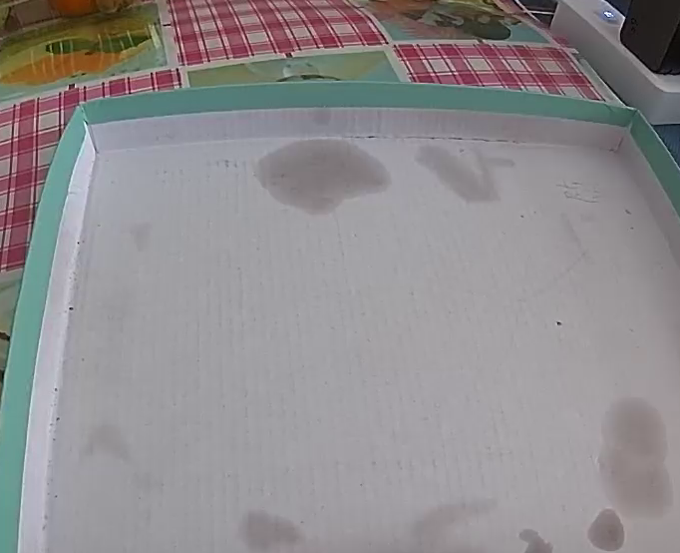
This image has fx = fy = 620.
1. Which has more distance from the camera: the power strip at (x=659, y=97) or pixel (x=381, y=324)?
The power strip at (x=659, y=97) is farther.
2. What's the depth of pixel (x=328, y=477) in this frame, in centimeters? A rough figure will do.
Roughly 19 cm.
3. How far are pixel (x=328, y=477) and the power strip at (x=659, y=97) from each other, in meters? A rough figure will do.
Approximately 0.32 m.
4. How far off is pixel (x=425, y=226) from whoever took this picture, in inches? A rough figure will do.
Roughly 11 in from the viewpoint.
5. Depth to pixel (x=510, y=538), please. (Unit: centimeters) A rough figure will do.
19 cm, roughly.
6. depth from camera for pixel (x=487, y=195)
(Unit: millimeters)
I'd say 288 mm.
